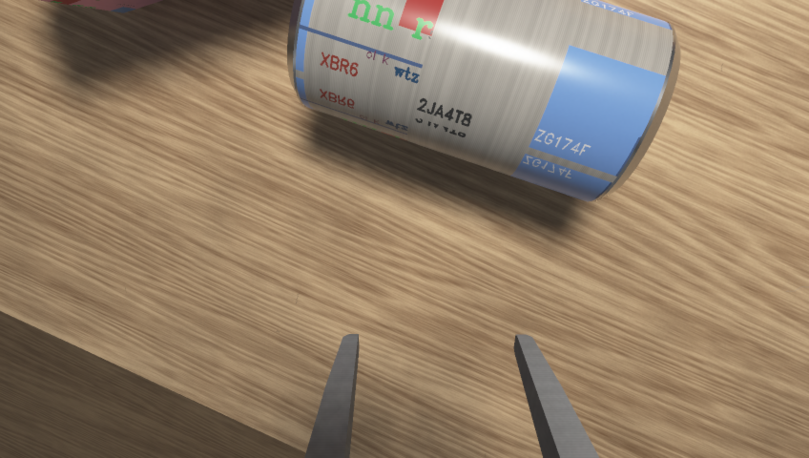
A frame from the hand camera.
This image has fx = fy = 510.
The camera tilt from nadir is 20°.
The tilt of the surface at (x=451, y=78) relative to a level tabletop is 9°.
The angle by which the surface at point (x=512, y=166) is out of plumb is 34°.
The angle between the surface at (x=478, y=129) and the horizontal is 33°.
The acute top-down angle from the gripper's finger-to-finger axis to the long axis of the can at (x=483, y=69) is 17°.
